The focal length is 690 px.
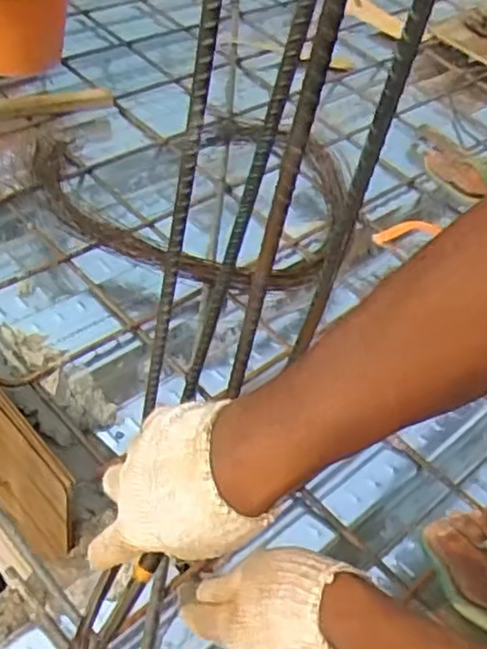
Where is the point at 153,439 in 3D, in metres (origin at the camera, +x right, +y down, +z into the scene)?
(-0.056, 0.072, 0.425)

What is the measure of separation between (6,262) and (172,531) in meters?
0.745

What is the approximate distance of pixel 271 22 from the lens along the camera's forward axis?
5.754 ft

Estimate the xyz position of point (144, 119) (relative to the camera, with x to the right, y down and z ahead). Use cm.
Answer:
(-18.7, -38.4, 131.2)

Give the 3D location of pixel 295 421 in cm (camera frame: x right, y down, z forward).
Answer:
(2.6, 5.0, 35.4)

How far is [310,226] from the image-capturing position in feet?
3.641

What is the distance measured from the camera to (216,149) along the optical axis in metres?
1.187

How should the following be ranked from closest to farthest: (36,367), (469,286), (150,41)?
(469,286) → (36,367) → (150,41)

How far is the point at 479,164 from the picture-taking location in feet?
3.535

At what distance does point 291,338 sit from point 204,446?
0.640 meters

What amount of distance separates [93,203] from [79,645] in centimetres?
74.9

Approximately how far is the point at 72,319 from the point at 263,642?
546 millimetres

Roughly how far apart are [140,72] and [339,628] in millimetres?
1361

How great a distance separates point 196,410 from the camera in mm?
418

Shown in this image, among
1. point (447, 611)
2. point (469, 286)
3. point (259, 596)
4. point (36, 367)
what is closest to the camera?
point (469, 286)

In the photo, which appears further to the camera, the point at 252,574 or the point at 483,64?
the point at 483,64

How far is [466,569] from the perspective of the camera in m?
0.688

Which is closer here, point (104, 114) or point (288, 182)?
point (288, 182)

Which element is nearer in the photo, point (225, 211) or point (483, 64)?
point (225, 211)

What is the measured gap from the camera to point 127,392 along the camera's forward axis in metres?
0.865

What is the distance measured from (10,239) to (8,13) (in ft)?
1.428

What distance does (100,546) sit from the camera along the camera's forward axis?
45.3 centimetres

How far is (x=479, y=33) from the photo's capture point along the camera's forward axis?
66.58 inches
